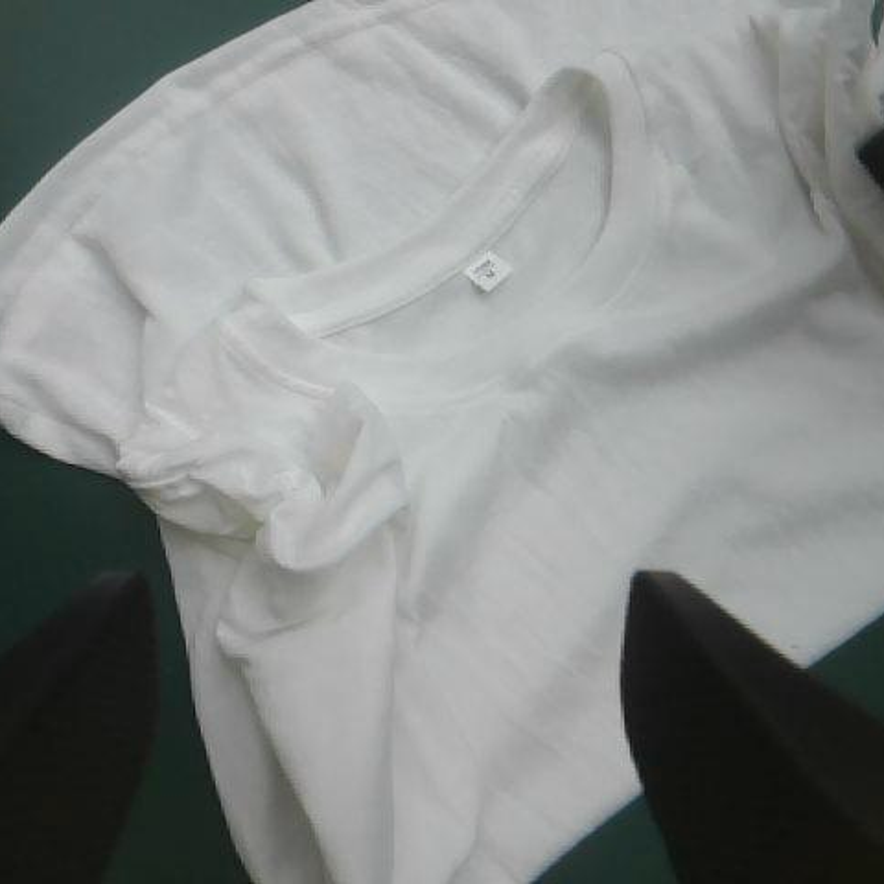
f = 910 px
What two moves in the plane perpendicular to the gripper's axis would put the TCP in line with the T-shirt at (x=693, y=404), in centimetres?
The gripper should go 12.3 centimetres to the right and 6.0 centimetres down.
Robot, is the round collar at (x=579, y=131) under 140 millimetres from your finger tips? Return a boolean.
False
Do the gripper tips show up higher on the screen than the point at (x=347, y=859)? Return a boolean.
True.
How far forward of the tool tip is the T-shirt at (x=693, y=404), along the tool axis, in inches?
Approximately 9.4 inches.
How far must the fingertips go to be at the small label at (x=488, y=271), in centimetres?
About 26.3 centimetres from the small label at (x=488, y=271).
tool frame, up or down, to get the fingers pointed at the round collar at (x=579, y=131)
It's up in the gripper's frame.
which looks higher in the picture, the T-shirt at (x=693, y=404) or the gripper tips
The T-shirt at (x=693, y=404) is higher in the picture.
